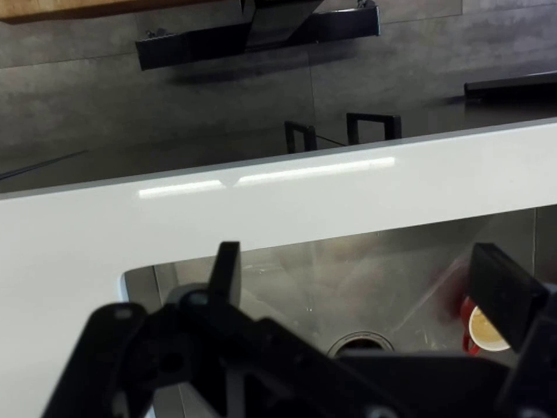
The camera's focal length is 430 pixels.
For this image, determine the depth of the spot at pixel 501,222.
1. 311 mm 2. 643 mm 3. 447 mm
2. 643 mm
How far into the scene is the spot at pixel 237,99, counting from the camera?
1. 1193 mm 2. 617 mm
1. 1193 mm
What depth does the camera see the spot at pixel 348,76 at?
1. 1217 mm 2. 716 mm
1. 1217 mm
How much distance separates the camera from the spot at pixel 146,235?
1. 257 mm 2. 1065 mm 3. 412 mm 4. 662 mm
3. 412 mm
